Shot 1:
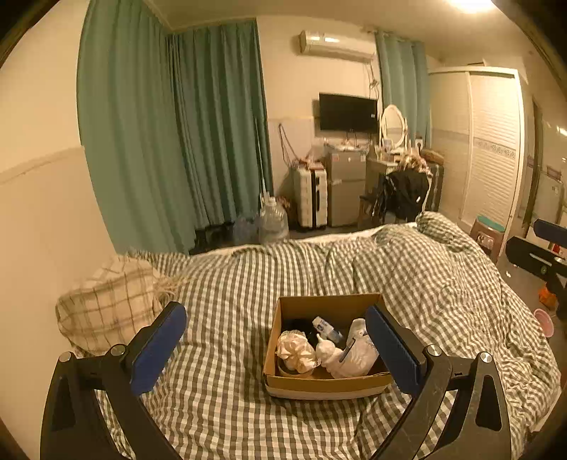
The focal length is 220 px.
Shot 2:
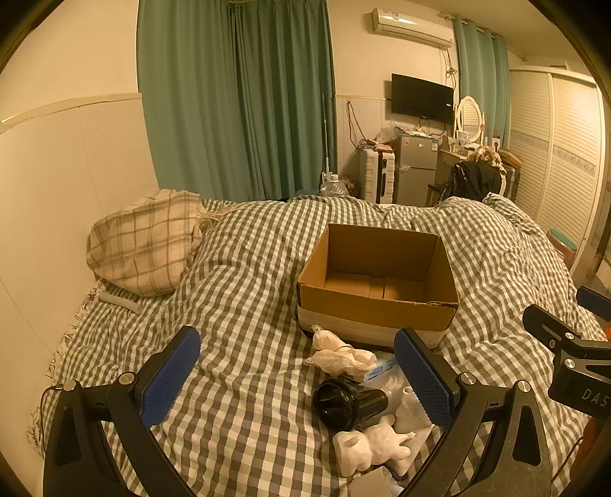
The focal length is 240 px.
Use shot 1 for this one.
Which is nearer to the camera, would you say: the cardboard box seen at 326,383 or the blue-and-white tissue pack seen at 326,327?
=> cardboard box
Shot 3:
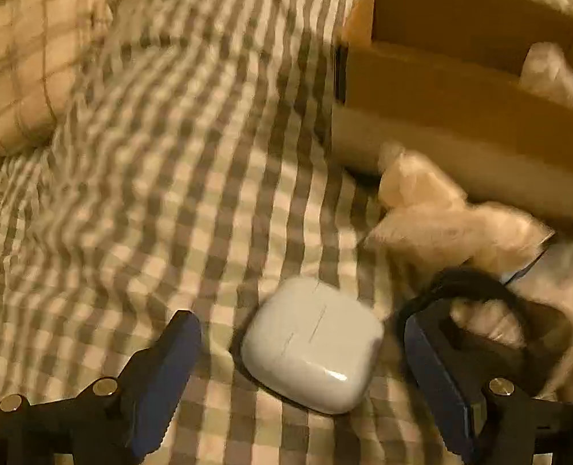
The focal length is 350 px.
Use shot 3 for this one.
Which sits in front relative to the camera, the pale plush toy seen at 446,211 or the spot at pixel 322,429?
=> spot at pixel 322,429
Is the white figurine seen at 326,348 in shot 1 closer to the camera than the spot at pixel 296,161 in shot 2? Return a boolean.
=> true
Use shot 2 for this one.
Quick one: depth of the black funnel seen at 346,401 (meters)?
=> 0.200
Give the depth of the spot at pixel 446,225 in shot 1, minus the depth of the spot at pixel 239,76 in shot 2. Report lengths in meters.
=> -1.039
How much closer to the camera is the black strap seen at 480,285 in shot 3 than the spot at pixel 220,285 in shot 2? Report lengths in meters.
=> 0.260
